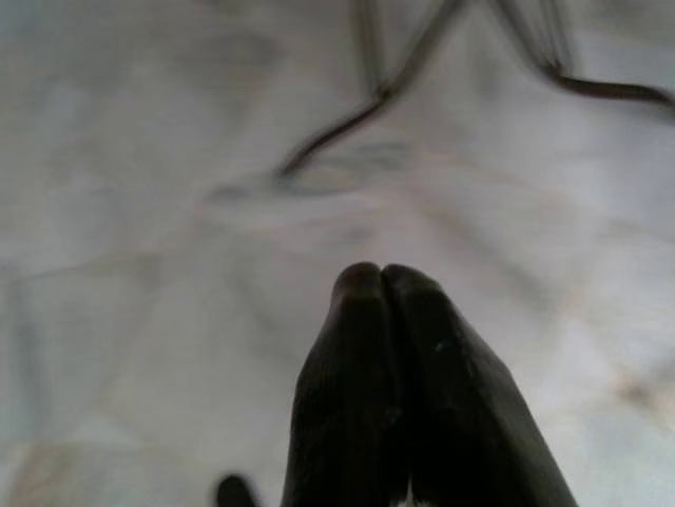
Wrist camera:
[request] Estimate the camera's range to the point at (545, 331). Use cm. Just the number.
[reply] 61.9
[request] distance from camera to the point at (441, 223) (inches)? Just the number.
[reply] 28.8
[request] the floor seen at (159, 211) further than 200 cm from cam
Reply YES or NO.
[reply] NO
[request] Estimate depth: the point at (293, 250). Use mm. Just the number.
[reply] 764
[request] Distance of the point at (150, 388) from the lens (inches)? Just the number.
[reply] 30.1
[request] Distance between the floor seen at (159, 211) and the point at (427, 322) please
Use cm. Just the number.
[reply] 83.9
